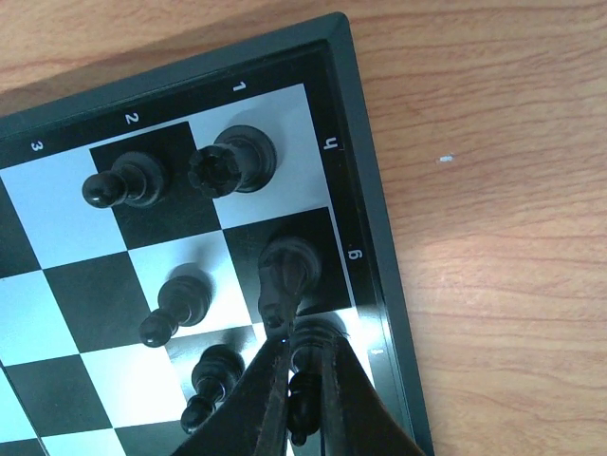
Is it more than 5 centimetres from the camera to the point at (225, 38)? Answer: yes
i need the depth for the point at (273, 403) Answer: around 6.5 centimetres
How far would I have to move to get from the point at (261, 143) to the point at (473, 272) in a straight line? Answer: around 8.0 centimetres
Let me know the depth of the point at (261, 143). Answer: around 9.3 centimetres
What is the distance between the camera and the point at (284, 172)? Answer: around 10.2 centimetres
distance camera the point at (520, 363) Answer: around 12.8 centimetres
